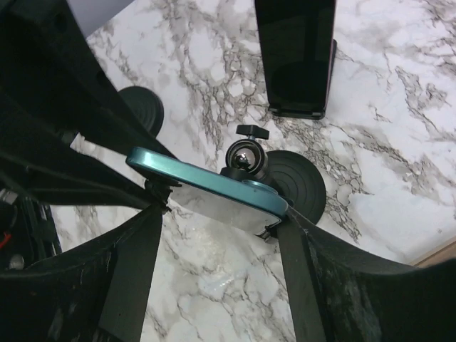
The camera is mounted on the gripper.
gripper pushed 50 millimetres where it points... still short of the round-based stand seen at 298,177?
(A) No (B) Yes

(B) Yes

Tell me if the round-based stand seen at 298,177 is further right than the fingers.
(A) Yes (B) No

(A) Yes

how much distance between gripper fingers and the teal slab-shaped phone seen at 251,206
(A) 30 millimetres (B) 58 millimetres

(A) 30 millimetres

